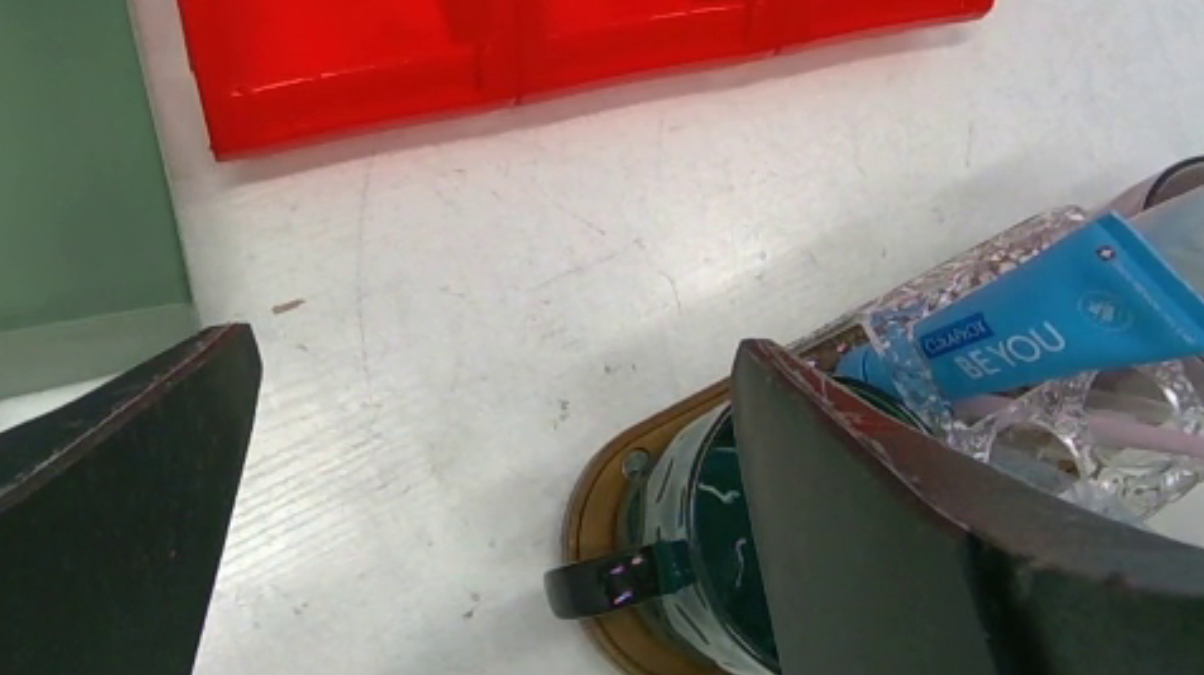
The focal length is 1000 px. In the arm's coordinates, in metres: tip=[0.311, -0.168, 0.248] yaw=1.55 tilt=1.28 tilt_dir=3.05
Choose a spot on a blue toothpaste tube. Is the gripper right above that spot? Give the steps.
Blue toothpaste tube: at (1099, 304)
Where the gripper would land: (370, 525)
Gap right in the picture ~ 0.180 m
Gap up in the picture ~ 0.046 m
Picture right, in the arm's axes = (cos(yaw), sin(yaw)) = (cos(1.55), sin(1.55)) = (0.021, 1.000)
Picture up, in the arm's axes = (-sin(yaw), cos(yaw)) = (-1.000, 0.021)
Move = gap right * picture right + gap up * picture up = 0.180 * (0.021, 1.000) + 0.046 * (-1.000, 0.021) = (-0.042, 0.181) m
Target = tip + move = (0.311, -0.168) + (-0.042, 0.181) = (0.269, 0.013) m
Distance to move = sqrt((-0.042)**2 + 0.181**2) = 0.186 m
Lined up (within 0.02 m)? 0.186 >= 0.02, so no
